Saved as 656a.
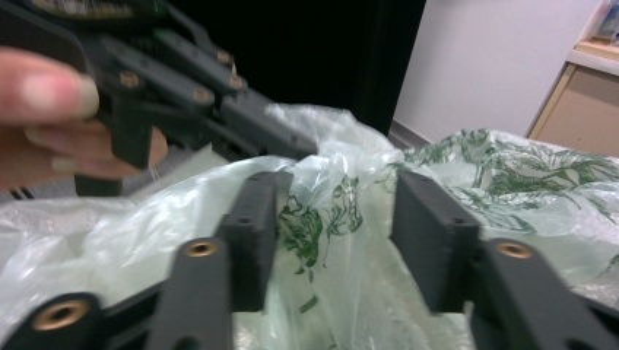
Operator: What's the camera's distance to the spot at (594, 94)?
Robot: The camera sees the spot at (594, 94) at a depth of 114 cm.
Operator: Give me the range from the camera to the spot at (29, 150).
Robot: Measured from the camera, the spot at (29, 150) is 15 cm away.
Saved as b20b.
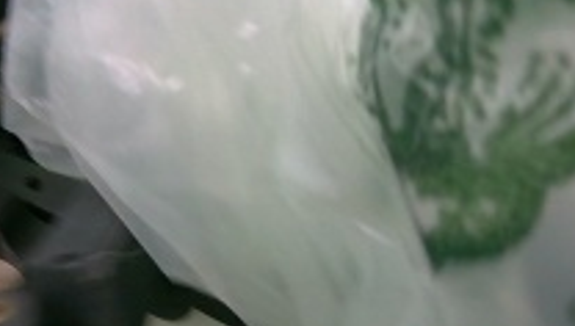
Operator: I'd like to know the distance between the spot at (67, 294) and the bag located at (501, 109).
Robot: A straight line from the spot at (67, 294) to the bag located at (501, 109) would be 5 cm long.
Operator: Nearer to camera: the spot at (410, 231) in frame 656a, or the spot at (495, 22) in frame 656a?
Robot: Between the spot at (410, 231) in frame 656a and the spot at (495, 22) in frame 656a, the lens is nearest to the spot at (410, 231) in frame 656a.
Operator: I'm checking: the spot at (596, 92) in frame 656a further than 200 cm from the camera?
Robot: No.
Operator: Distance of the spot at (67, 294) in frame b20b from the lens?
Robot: Along the camera's viewing axis, the spot at (67, 294) in frame b20b is 7 cm out.
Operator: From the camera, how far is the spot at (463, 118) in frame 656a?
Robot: The photo places the spot at (463, 118) in frame 656a at a depth of 161 cm.
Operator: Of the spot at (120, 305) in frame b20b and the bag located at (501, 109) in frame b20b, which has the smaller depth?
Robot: Of the spot at (120, 305) in frame b20b and the bag located at (501, 109) in frame b20b, the lower depth value goes to the bag located at (501, 109) in frame b20b.
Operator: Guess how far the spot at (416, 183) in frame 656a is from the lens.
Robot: The distance between the lens and the spot at (416, 183) in frame 656a is 9 cm.
